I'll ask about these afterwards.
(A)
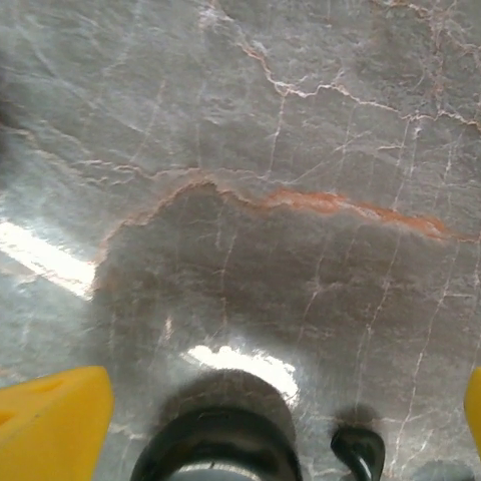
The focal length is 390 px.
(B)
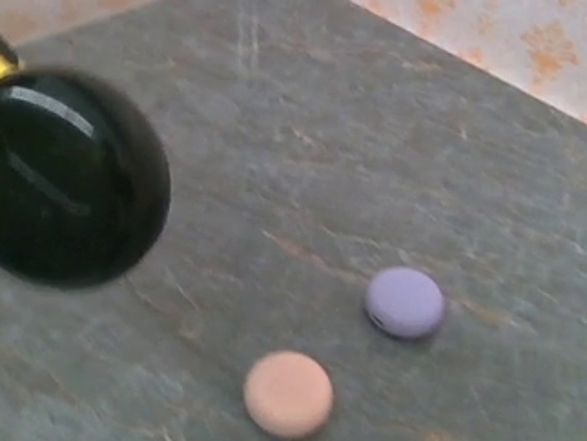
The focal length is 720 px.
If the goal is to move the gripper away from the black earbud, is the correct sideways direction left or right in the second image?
right
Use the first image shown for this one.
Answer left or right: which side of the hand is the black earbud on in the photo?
right
